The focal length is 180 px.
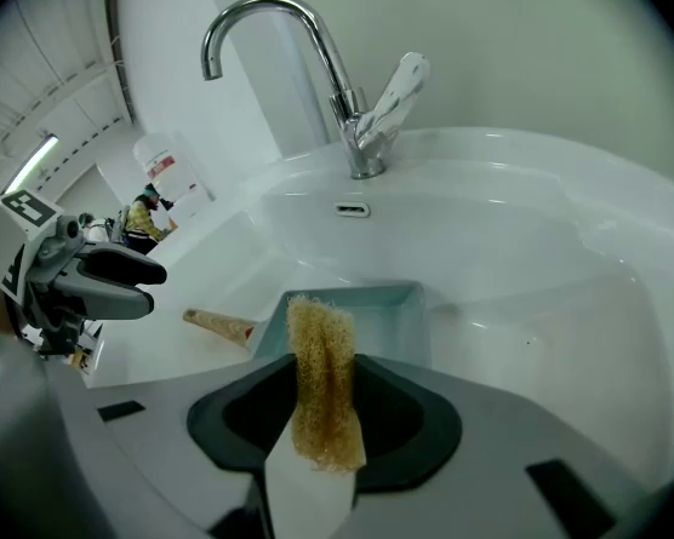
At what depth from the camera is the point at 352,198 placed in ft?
0.69

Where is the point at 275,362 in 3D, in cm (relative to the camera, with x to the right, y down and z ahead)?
(-3.3, 5.2, 9.1)

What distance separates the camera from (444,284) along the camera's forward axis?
193 millimetres

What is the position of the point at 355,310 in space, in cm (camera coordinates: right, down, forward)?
(2.6, 5.7, 25.1)

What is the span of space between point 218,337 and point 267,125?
451 millimetres

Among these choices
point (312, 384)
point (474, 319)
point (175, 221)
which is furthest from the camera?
point (175, 221)

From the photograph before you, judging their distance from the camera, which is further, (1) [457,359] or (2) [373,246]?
(2) [373,246]

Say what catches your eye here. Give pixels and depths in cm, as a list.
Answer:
- sponge (325, 394): 9.8 cm

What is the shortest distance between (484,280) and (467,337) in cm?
6.9

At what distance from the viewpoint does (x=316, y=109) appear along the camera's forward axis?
14.93 inches

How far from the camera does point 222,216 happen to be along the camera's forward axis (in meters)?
0.38

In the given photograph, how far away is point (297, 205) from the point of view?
27.7 centimetres

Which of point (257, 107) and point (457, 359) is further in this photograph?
point (257, 107)

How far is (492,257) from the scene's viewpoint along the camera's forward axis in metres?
0.14

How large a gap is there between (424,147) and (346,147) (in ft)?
0.33

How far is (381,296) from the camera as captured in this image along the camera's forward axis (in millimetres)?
238

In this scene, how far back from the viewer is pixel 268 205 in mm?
328

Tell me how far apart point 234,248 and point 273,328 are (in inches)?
9.36
